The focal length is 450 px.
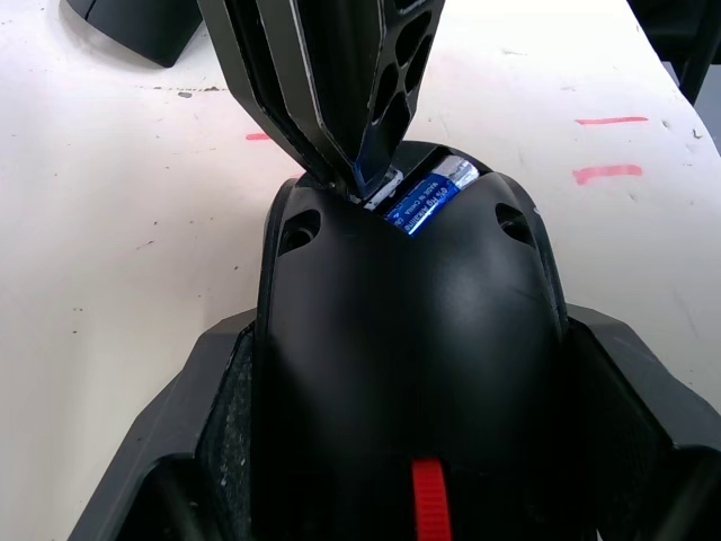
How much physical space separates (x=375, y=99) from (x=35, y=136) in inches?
4.66

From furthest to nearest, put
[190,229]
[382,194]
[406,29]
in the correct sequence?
[190,229], [382,194], [406,29]

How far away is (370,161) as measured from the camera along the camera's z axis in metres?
0.08

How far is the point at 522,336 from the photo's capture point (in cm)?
7.8

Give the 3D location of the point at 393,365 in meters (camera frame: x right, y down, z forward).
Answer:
(0.005, 0.016, 0.074)

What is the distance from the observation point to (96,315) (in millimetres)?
105

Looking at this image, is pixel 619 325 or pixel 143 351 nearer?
pixel 619 325

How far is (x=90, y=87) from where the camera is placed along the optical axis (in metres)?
0.14

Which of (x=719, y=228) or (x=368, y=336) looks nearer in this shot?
(x=368, y=336)

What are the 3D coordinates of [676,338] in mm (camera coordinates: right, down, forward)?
(74, 15, 103)

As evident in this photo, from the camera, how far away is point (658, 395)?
0.06 metres

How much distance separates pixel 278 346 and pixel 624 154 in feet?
0.38

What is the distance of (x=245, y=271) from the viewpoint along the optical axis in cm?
11.0

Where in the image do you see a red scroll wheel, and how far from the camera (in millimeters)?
(425, 500), 63 millimeters

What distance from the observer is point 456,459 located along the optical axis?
68 mm

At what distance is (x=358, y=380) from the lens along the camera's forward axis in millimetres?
73

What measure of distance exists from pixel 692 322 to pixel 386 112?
90 millimetres

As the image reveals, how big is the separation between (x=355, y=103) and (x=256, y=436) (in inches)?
2.21
